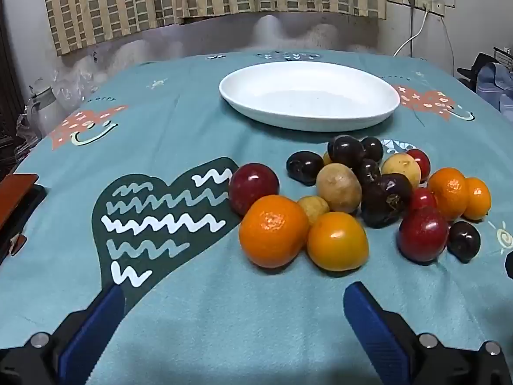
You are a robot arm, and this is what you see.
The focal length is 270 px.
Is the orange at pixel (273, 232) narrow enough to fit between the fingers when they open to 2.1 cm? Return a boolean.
false
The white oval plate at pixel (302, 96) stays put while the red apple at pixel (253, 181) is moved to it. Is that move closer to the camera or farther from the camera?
farther
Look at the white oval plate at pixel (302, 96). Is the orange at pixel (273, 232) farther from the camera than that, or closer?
closer
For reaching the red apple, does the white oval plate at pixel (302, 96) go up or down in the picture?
down
